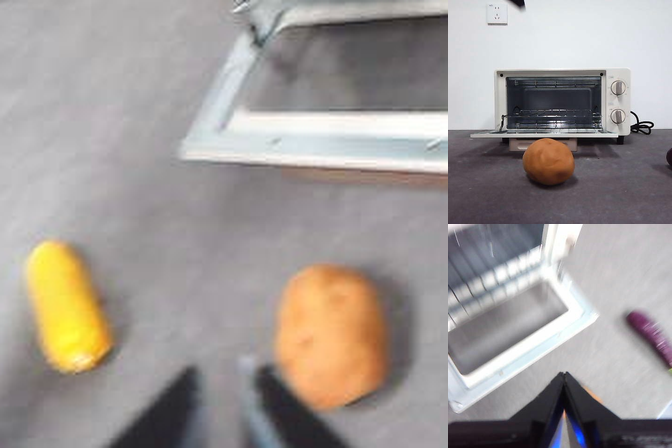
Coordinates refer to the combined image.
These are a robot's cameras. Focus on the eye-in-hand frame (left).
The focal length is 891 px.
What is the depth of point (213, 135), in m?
0.65
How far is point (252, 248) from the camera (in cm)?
64.0
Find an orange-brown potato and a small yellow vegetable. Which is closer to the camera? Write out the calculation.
Orange-brown potato: pixel (332, 336), depth ≈ 50.0 cm
Small yellow vegetable: pixel (66, 306), depth ≈ 66.2 cm
Comparison: 50.0 < 66.2
Closer: orange-brown potato
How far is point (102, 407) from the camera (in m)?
0.64
